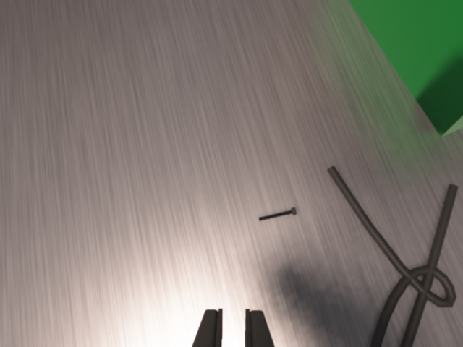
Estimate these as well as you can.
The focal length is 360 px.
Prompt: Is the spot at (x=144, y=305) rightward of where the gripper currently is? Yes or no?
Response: no

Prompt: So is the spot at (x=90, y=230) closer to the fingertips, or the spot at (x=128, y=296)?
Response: the spot at (x=128, y=296)

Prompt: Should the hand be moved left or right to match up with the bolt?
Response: right

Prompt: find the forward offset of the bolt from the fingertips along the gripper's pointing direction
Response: 9.2 cm

